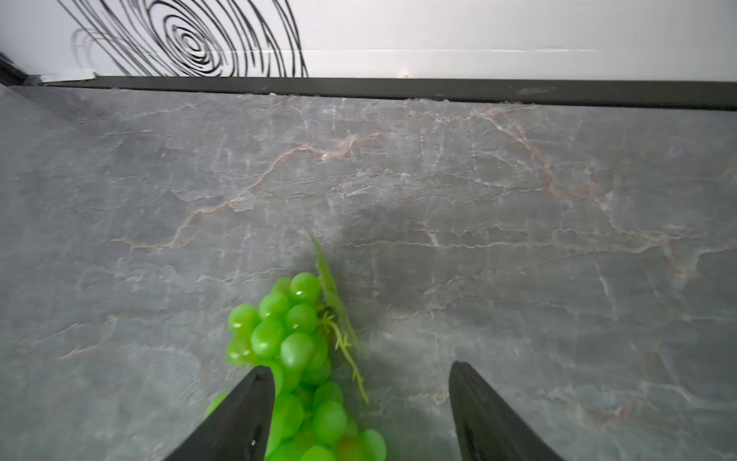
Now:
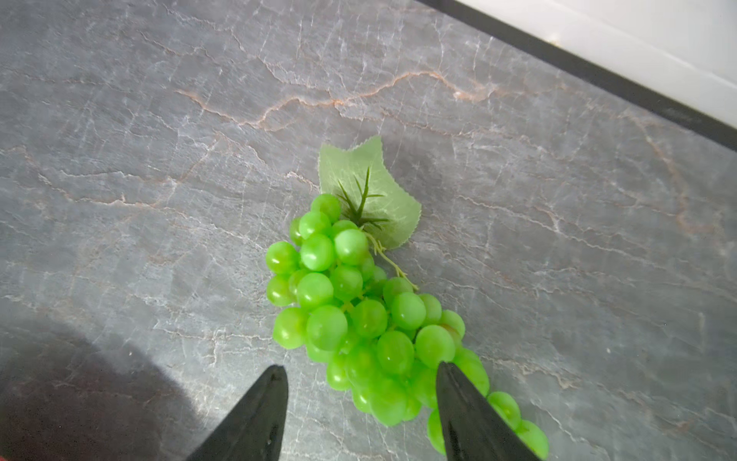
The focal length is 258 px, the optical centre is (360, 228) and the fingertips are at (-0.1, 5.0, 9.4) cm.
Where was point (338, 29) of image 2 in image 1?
[224, 142]
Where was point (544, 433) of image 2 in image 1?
out of view
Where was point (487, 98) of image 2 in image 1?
[350, 150]
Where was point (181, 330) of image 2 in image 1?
[126, 456]
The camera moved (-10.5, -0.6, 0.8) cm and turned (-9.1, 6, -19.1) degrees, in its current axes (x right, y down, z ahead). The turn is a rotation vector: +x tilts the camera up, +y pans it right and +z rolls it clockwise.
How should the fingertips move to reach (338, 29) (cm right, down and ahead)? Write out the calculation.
In image 1: (224, 142)
Lens distortion: small
Without the rotation = (224, 142) rotated by (9.1, -6, 19.1) degrees = (223, 35)
Shift in x = 223 - 338 = -115 px
Pixels from centre = 223 - 360 = -137 px
Depth = (focal length * move right - pixels from centre * move ahead) / shift = (258 * (-10.5) - (-137) * 0.8) / (-115) = (-2709 - (-109.6)) / (-115) = -2599.4 / (-115) = 22.6 cm
Right of the camera ≈ -1.9 cm
Down from the camera ≈ -16.4 cm
Offset = (right, down, depth) - fingertips = (-1.9, -16.4, 22.6) - (-0.1, 5.0, 9.4) = (-1.8, -21.4, 13.2) cm
Between the fingers? no
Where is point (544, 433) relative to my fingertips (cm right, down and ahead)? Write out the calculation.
In image 1: out of view, so can't triangulate
Estimated depth ≈ 15.6 cm
Right of the camera ≈ 11.2 cm
Down from the camera ≈ 11.6 cm
Offset = (right, down, depth) - fingertips = (11.2, 11.6, 15.6) - (-0.1, 5.0, 9.4) = (11.3, 6.6, 6.2) cm
Between the fingers? no
